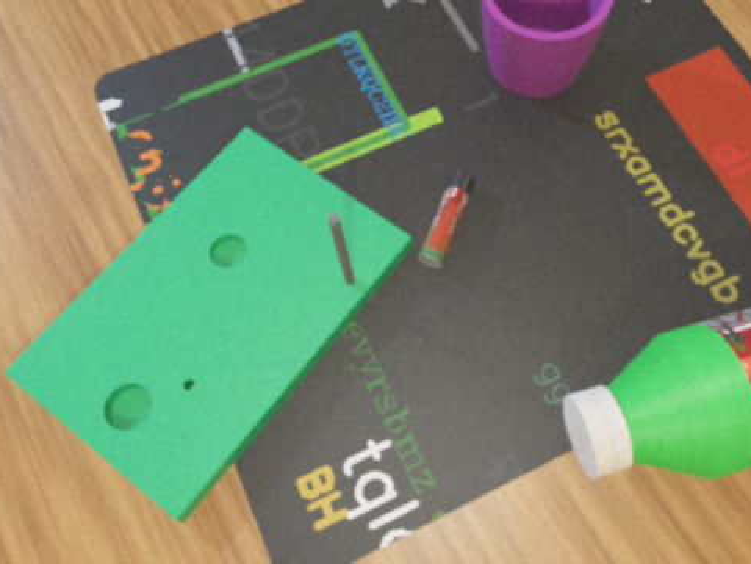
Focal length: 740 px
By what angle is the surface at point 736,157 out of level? About 0°
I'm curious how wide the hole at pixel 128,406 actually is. About 1.9cm
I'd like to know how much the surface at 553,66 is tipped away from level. About 82°
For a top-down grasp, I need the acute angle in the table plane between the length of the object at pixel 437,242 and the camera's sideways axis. About 68°
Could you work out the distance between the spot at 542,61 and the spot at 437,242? About 9.1cm
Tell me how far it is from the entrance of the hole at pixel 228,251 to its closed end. About 0.5cm
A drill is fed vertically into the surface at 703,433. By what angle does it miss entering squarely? About 42°
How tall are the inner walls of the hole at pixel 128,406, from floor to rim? About 0.6cm
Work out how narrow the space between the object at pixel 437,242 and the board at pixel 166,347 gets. About 0.5cm
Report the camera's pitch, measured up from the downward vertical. About 23°
